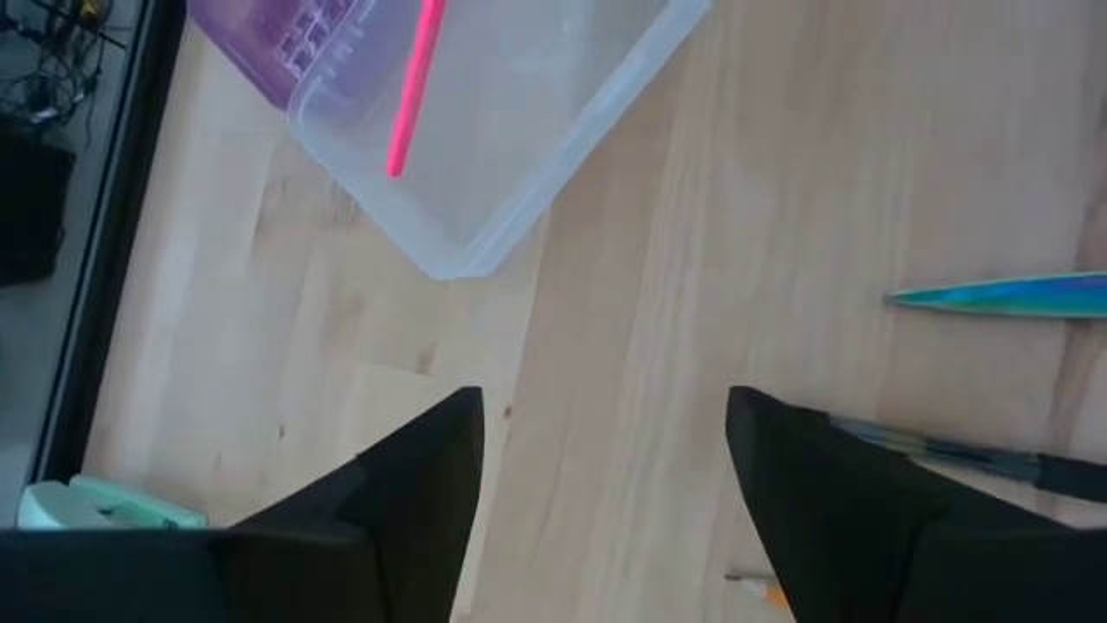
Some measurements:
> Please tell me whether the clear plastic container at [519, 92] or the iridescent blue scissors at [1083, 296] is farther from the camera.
the clear plastic container
